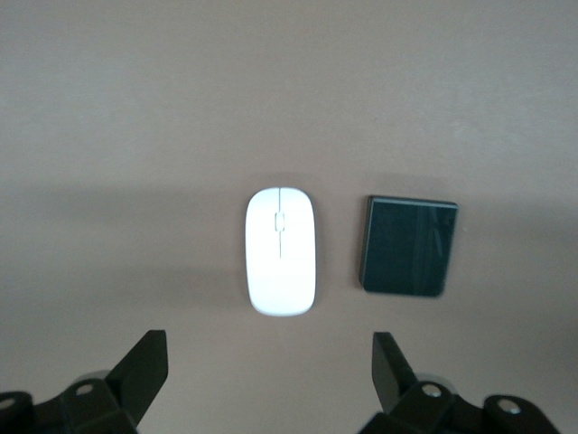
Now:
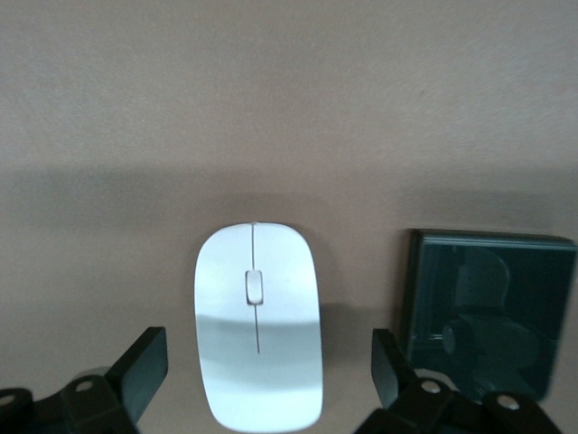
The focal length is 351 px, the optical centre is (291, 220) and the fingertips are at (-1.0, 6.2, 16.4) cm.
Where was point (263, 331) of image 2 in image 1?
[283, 246]
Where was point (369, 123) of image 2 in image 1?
[346, 134]
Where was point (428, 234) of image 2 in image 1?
[377, 197]
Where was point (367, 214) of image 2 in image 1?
[343, 185]
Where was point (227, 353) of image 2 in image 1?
[263, 259]
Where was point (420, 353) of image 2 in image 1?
[369, 268]
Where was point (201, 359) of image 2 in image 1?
[248, 262]
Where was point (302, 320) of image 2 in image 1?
[305, 241]
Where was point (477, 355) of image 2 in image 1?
[402, 269]
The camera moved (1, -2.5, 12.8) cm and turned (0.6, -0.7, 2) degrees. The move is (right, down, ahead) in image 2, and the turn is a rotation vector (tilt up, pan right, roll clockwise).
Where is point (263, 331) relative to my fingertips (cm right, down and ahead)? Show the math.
Same point in image 1: (283, 246)
Lens distortion: small
With the camera's turn undone = (283, 246) rotated by (-0.6, 0.7, -2) degrees = (288, 250)
Disparity in y = 250 − 331 = -81 px
Pixels from centre = 250 − 220 = 30 px
Depth = (focal length × move down − pixels from centre × move ahead) / disparity = (351 × (-2.5) − 30 × 12.8) / (-81) = (-877.5 − 384) / (-81) = -1261.5 / (-81) = 15.6 cm
Right of the camera = (x − centre x) × depth / focal length = (263 − 291) × 15.6 / 351 = -1.2 cm
Down from the camera = (y − centre y) × depth / focal length = (331 − 220) × 15.6 / 351 = 4.9 cm
From the fingertips = (right, down, depth) − fingertips = (-1.2, 4.9, 15.6) − (-1.0, 6.2, 16.4) = (-0.2, -1.3, -0.8) cm
Between the fingers? maybe
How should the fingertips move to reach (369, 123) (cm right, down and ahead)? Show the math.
Same point in image 1: (346, 134)
Lens distortion: small
With the camera's turn undone = (346, 134) rotated by (-0.6, 0.7, -2) degrees = (347, 136)
Disparity in x = 347 − 369 = -22 px
Pixels from centre = 347 − 291 = 56 px
Depth = (focal length × move right − pixels from centre × move ahead) / disparity = (351 × 1 − 56 × 12.8) / (-22) = (351 − 716.8) / (-22) = -365.8 / (-22) = 16.6 cm
Right of the camera = (x − centre x) × depth / focal length = (369 − 291) × 16.6 / 351 = 3.7 cm
Down from the camera = (y − centre y) × depth / focal length = (123 − 220) × 16.6 / 351 = -4.6 cm
From the fingertips = (right, down, depth) − fingertips = (3.7, -4.6, 16.6) − (-1.0, 6.2, 16.4) = (4.7, -10.8, 0.2) cm
Between the fingers? no
